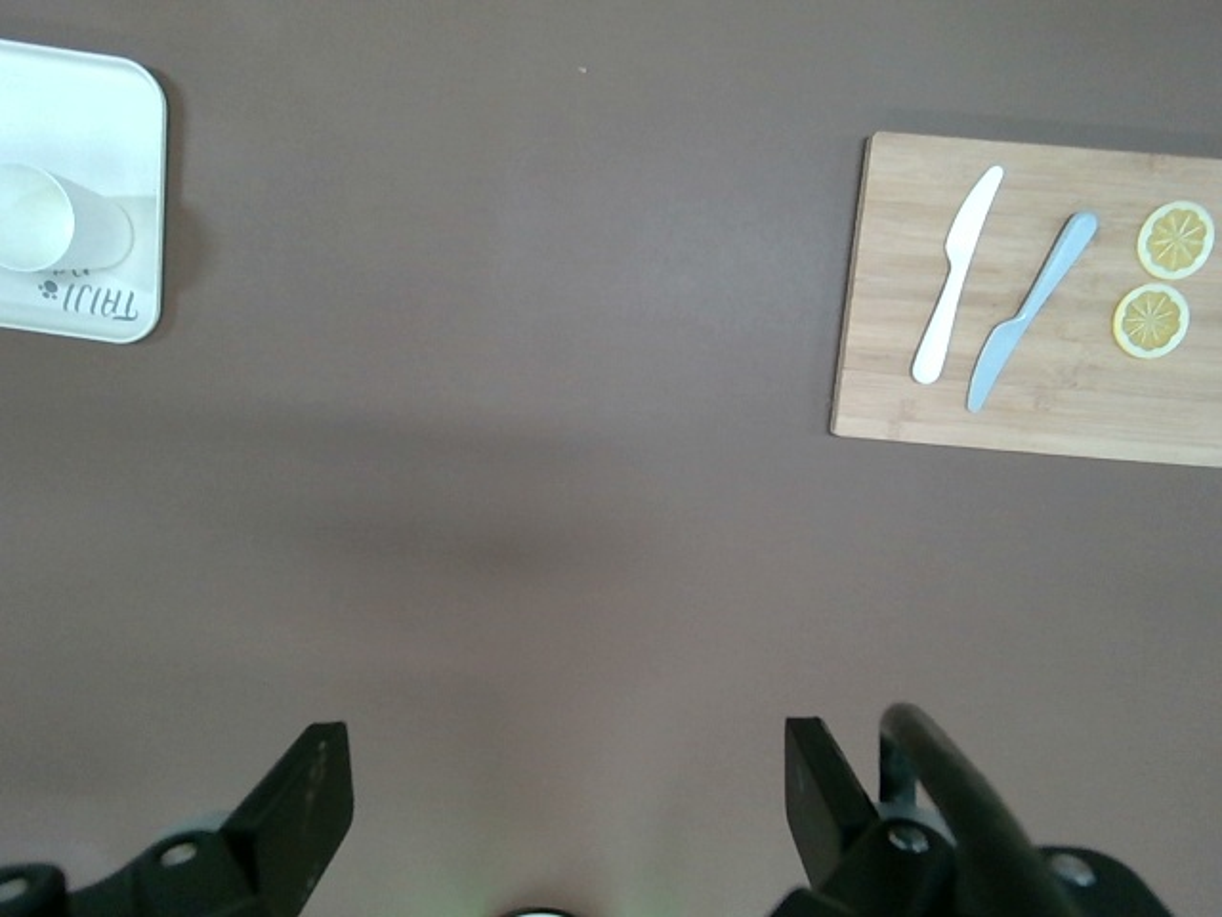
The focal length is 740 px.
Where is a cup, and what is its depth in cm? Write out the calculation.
Pixel: (58, 224)
Endpoints: (66, 178), (66, 268)
Size in the image = 268 - 178 = 90 px
Actual size ≈ 6.6 cm
Distance = focal length · actual size / size in the image = 740 · 6.6 / 90 = 54.3 cm
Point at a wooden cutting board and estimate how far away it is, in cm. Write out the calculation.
Pixel: (1072, 396)
Endpoints: (1026, 449), (1050, 148)
Size in the image = √((1050 - 1026)² + (449 - 148)²) = 302 px
Actual size ≈ 23.6 cm
Distance = focal length · actual size / size in the image = 740 · 23.6 / 302 = 57.8 cm
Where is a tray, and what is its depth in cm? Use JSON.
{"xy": [83, 115], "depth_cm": 58.3}
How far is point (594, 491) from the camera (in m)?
0.631
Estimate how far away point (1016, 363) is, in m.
0.595
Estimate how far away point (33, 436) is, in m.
0.631
